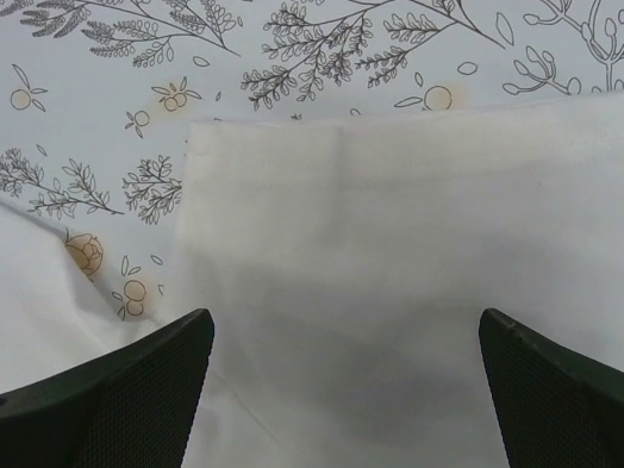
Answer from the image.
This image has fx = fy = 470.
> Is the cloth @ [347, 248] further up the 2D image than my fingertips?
yes
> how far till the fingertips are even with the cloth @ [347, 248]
26mm
